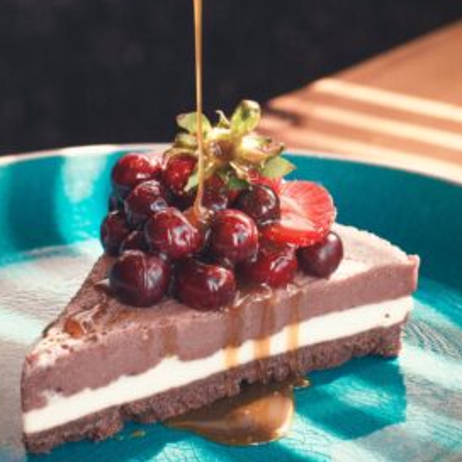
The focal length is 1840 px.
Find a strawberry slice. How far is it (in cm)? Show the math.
Position in the image: (303, 214)
Endpoints: (279, 242), (323, 187)
Size in pixels = √((323 − 279)² + (242 − 187)²) = 70 px
Actual size ≈ 1.8 cm
Distance = focal length × actual size / size in pixels = 1840 × 1.8 / 70 = 47.3 cm
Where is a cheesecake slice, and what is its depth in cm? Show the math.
Position in the image: (206, 343)
Endpoints: (22, 394), (413, 286)
Size in pixels = √((413 − 22)² + (394 − 286)²) = 406 px
Actual size ≈ 10.4 cm
Distance = focal length × actual size / size in pixels = 1840 × 10.4 / 406 = 47.1 cm
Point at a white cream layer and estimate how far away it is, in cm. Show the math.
Position in the image: (211, 364)
Endpoints: (24, 422), (411, 303)
Size in pixels = √((411 − 24)² + (422 − 303)²) = 405 px
Actual size ≈ 10.3 cm
Distance = focal length × actual size / size in pixels = 1840 × 10.3 / 405 = 46.8 cm
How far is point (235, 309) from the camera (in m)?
0.47
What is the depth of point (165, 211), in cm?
46.2
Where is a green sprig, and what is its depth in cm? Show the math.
Position in the image: (230, 148)
Endpoints: (177, 135), (292, 163)
Size in pixels = √((292 − 177)² + (163 − 135)²) = 118 px
Actual size ≈ 3.1 cm
Distance = focal length × actual size / size in pixels = 1840 × 3.1 / 118 = 48.3 cm
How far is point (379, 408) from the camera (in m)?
0.45
